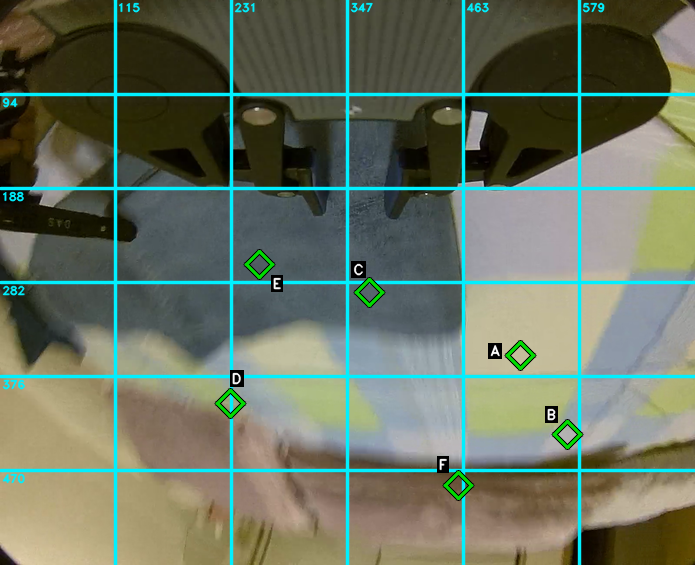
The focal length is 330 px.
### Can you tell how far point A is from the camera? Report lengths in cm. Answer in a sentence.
Looking through the camera, point A is about 29.0 centimeters away.

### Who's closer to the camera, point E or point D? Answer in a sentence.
Of point E and point D, the one in front from the camera's view is point E.

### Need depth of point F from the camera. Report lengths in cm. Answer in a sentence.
Along the camera's viewing axis, point F is 54.1 centimeters out.

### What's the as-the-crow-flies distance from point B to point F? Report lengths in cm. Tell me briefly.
Straight-line distance, point B to point F: 24.6 centimeters.

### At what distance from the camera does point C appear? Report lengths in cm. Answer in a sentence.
Point C appears at a camera distance of 23.2 centimeters.

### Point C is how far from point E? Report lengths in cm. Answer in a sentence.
The real-world distance between point E and point C is approximately 8.6 centimeters.

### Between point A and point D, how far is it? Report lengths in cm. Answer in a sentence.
The Euclidean distance from point D to point A measures 56.0 centimeters.

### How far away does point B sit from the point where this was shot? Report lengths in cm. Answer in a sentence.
From where the picture was taken, point B is about 41.4 centimeters away.

